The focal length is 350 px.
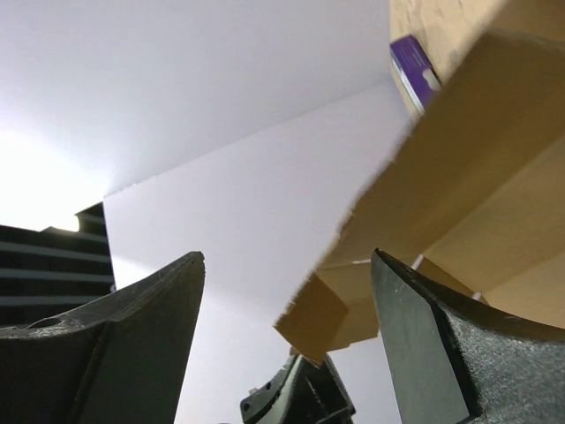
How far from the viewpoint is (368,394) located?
742 millimetres

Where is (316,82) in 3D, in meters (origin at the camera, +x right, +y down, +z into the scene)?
(0.064, -0.323, 0.829)

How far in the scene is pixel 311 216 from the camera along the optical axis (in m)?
0.868

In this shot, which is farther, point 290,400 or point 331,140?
point 331,140

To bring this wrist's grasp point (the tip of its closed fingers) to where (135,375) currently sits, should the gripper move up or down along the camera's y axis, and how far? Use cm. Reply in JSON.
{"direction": "down", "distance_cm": 2.1}

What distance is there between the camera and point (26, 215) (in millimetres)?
1049

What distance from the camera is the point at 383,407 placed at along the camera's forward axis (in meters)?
0.728

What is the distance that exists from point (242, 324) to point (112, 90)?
58.6 cm

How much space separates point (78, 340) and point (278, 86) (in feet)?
2.678

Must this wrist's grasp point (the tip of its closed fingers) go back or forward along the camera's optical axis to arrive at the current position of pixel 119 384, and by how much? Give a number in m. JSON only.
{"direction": "back", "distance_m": 0.073}

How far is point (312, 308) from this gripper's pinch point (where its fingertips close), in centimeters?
12.4

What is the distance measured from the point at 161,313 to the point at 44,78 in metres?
0.700

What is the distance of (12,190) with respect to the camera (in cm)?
90.7

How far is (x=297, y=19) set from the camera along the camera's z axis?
64.4cm

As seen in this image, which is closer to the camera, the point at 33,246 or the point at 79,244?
the point at 33,246

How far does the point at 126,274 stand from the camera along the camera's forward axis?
37.66 inches

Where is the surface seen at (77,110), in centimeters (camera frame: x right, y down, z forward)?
(-43.7, -21.9, 70.6)

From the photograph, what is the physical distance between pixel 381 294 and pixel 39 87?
0.740 meters

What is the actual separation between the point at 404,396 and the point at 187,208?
91.5 centimetres

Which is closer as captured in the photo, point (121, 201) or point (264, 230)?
point (264, 230)

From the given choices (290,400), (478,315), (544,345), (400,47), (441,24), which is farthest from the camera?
(400,47)

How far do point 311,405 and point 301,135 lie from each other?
730 mm

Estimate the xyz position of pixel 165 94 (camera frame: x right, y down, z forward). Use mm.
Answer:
(-263, -261, 732)

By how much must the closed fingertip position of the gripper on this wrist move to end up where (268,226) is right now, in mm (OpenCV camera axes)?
(-52, 6, 742)

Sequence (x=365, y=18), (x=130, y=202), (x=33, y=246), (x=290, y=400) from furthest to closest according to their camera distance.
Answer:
(x=33, y=246) → (x=130, y=202) → (x=365, y=18) → (x=290, y=400)

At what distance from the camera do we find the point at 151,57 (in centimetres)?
63.7

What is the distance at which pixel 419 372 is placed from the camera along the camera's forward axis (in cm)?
9.4
